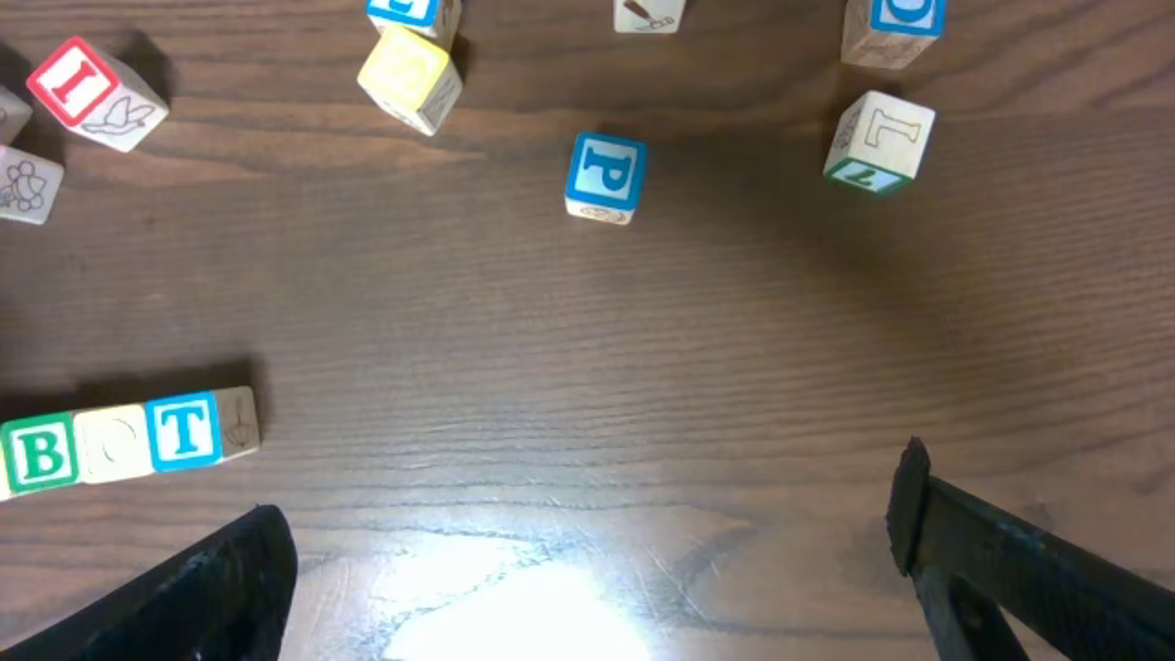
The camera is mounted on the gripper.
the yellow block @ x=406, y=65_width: 1.1 inches
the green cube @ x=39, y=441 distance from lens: 9.7 inches
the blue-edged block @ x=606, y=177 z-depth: 9.8 inches
